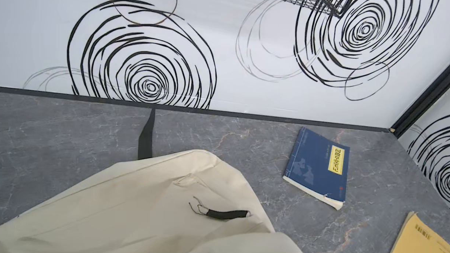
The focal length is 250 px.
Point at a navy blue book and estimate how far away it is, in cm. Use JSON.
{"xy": [317, 166], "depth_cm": 56.6}
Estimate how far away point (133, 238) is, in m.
0.330
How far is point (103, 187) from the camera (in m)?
0.355
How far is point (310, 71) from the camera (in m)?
0.623
